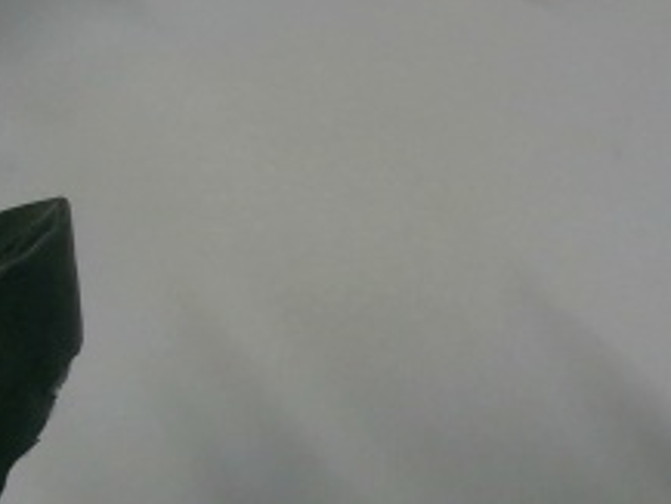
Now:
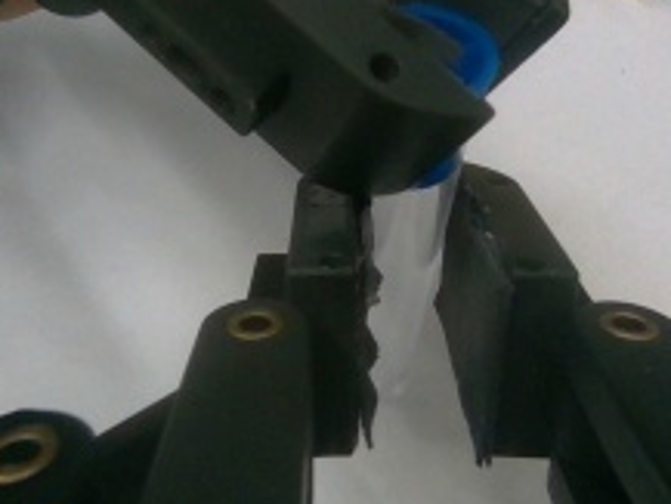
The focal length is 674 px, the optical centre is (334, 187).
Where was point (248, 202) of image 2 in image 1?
[107, 120]
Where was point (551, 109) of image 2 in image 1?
[392, 55]
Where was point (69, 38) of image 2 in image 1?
out of view
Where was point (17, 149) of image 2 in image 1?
out of view
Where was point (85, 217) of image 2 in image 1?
out of view
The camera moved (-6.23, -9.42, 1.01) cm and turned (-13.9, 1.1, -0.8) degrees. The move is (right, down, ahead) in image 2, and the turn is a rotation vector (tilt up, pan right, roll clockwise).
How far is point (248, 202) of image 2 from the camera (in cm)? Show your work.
In image 1: (107, 120)
Lens distortion: small
Without the rotation = (107, 120) rotated by (13.9, -1.1, 0.8) degrees = (81, -57)
Shift in y = -57 - 202 = -259 px
Pixels from centre = -57 - 187 = -244 px
Depth = (focal length * move down - pixels from centre * move ahead) / shift = (674 * (-9.42) - (-244) * 1.01) / (-259) = (-6349.08 - (-246.44)) / (-259) = -6102.64 / (-259) = 23.6 cm
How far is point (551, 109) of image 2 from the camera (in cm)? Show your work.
In image 1: (392, 55)
Lens distortion: small
Without the rotation = (392, 55) rotated by (13.9, -1.1, 0.8) degrees = (386, -126)
Shift in y = -126 - 109 = -235 px
Pixels from centre = -126 - 187 = -313 px
Depth = (focal length * move down - pixels from centre * move ahead) / shift = (674 * (-9.42) - (-313) * 1.01) / (-235) = (-6349.08 - (-316.13)) / (-235) = -6032.95 / (-235) = 25.7 cm
